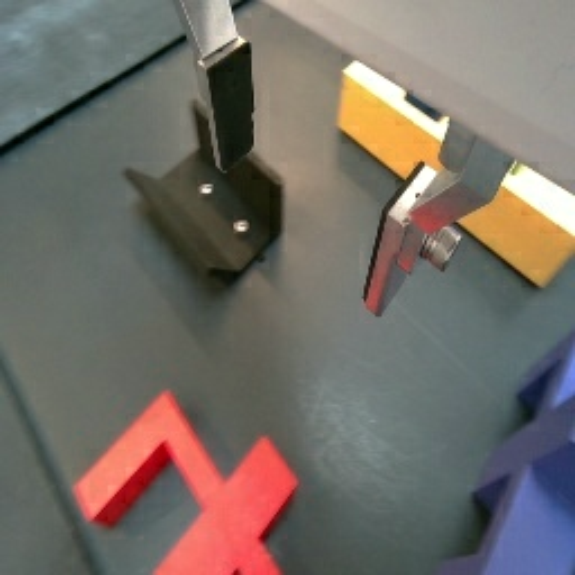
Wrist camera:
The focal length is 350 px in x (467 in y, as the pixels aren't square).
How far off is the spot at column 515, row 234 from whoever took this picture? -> 29.9 cm.
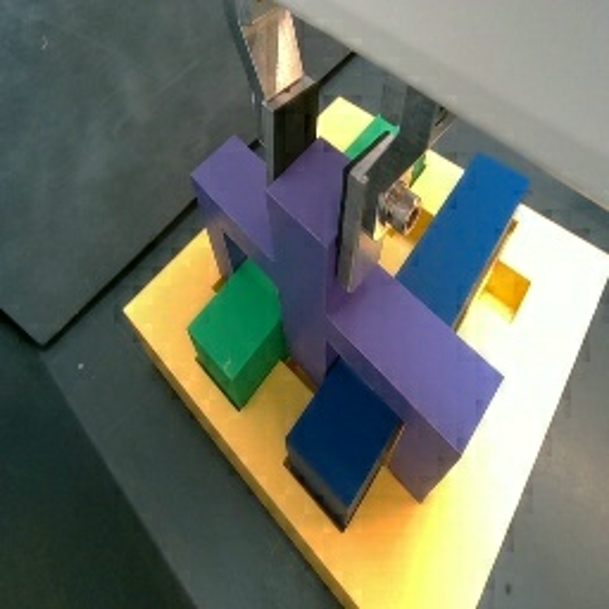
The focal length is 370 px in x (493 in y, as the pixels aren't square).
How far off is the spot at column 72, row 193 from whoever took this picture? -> 30.2 cm.
